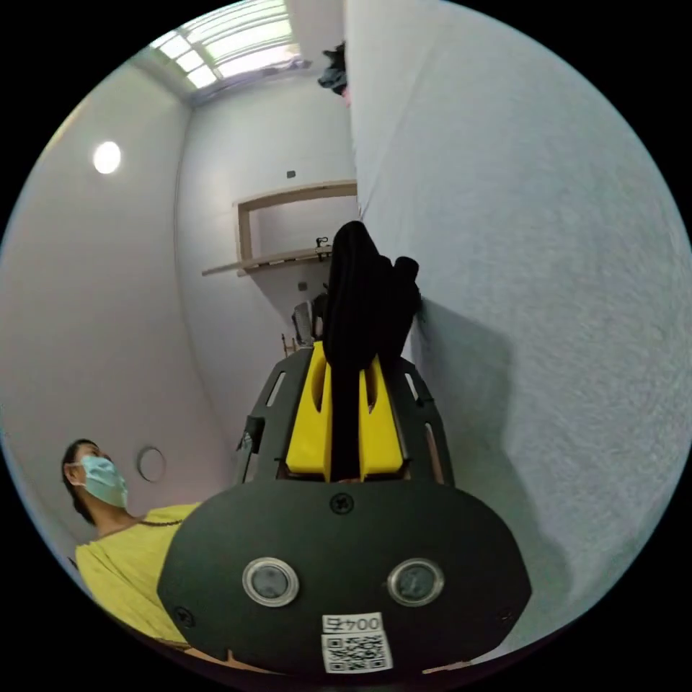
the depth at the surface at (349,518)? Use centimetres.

~4.1 cm

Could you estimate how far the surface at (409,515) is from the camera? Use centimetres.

~4.1 cm

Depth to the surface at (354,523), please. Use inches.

~1.6 in

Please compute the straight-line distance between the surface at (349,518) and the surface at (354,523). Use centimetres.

~0.2 cm

